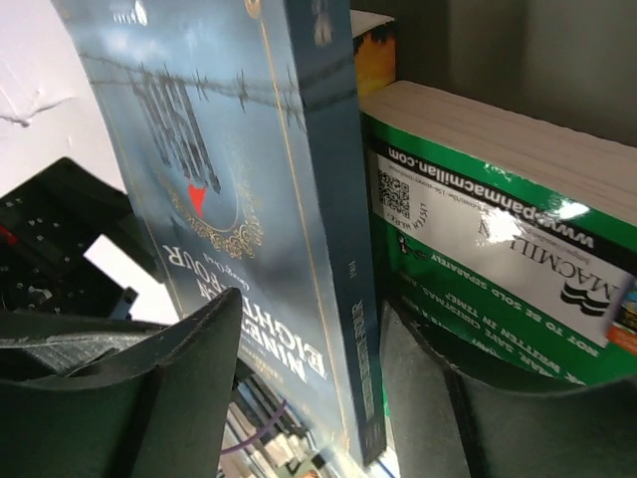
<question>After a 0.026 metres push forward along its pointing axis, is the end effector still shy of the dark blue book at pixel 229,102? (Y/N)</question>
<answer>N</answer>
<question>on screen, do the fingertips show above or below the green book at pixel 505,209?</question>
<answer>The fingertips appear below the green book at pixel 505,209 in the image.</answer>
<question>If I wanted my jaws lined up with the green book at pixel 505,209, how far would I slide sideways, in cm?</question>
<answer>My estimate is 4.2 centimetres right.</answer>
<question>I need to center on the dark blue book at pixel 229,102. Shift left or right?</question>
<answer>Left, no doubt.</answer>
